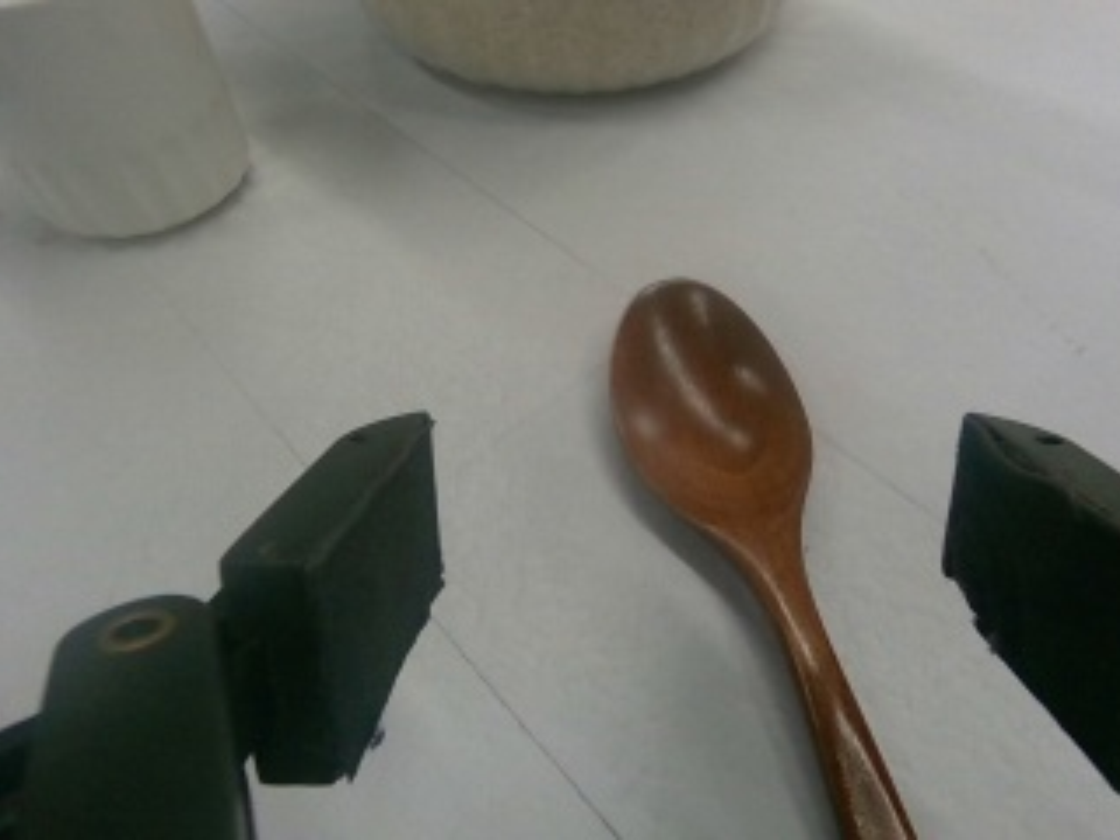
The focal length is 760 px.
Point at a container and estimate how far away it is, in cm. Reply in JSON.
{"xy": [568, 36], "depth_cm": 23.1}
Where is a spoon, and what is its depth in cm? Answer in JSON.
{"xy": [726, 421], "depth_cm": 16.6}
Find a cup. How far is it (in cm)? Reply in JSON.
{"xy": [78, 106], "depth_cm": 18.5}
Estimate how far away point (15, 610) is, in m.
0.154
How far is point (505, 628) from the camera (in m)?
0.153
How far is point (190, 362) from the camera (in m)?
0.193
